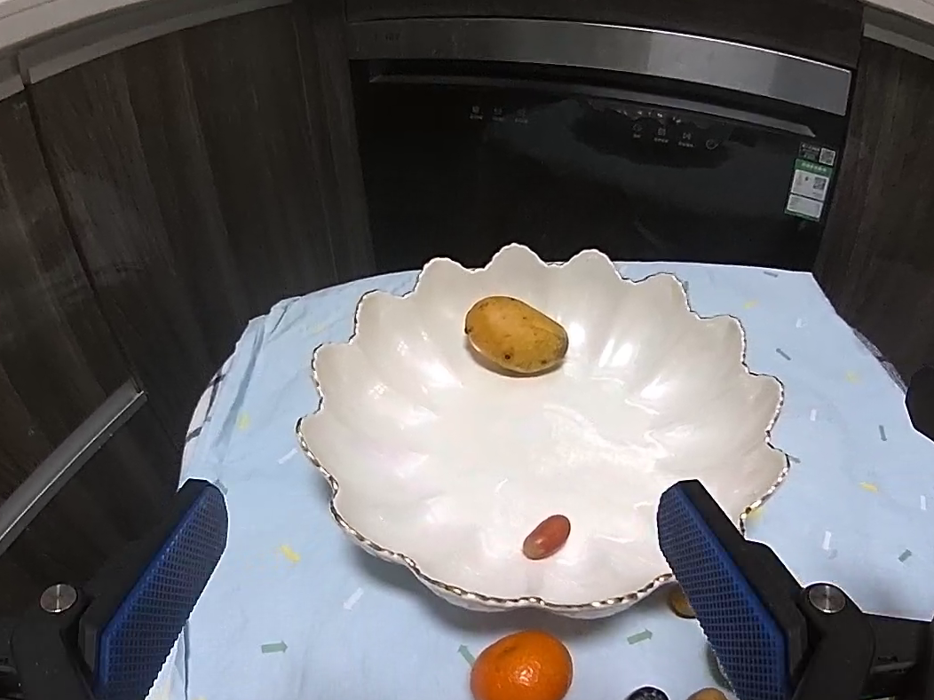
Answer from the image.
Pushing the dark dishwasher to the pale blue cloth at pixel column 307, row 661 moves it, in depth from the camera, closer
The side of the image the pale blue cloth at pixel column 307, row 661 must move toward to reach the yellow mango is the right.
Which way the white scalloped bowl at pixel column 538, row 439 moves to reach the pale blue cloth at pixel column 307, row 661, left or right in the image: left.
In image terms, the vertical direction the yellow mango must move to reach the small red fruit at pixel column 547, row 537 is down.
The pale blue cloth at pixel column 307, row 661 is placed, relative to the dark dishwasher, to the left in this shot.
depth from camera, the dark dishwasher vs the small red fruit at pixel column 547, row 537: farther
